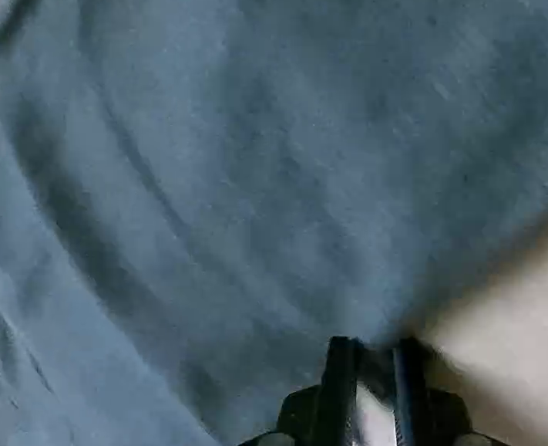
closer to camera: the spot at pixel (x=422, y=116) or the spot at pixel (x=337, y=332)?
spot at pixel (x=422, y=116)
